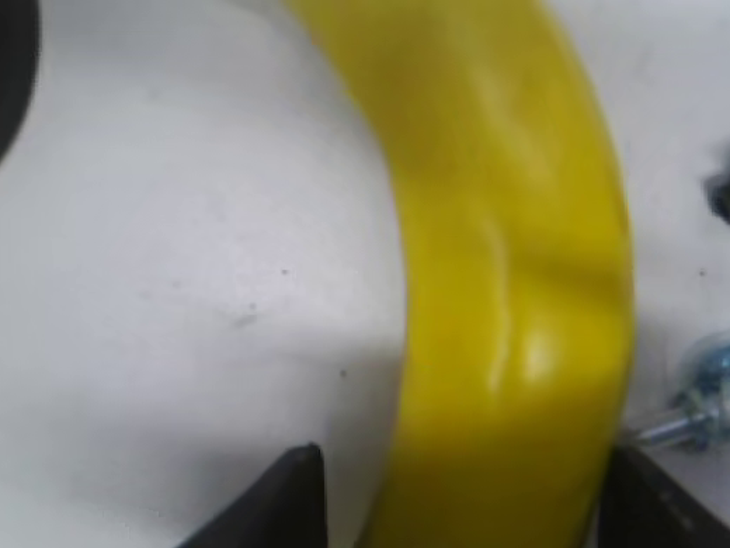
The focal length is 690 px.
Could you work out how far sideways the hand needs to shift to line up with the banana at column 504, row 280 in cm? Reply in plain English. Compared with the fingertips, the banana at column 504, row 280 sits off to the side by 0.6 centimetres to the right.
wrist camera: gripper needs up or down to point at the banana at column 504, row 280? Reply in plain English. To face the banana at column 504, row 280 head-on, the arm should shift in its camera frame up.
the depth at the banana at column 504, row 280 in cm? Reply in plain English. The z-distance from the camera to the banana at column 504, row 280 is 9.9 centimetres.
